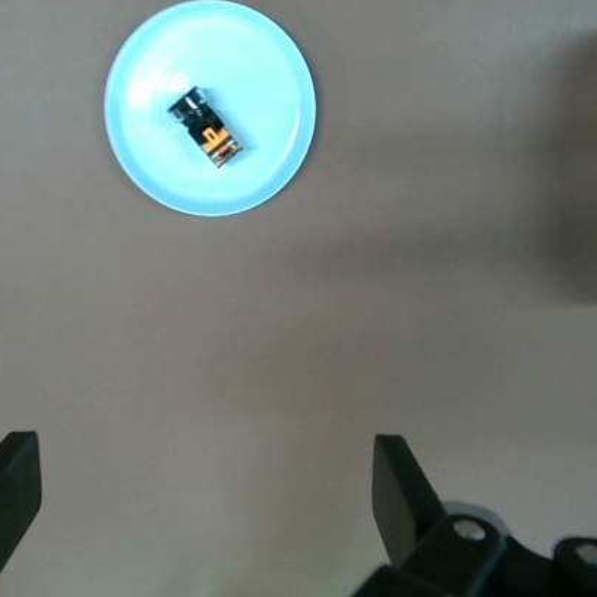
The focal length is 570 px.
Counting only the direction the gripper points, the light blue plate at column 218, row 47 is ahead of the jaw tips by 35.0 centimeters.
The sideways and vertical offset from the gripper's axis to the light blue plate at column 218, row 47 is 1.0 centimeters left and 21.1 centimeters up.
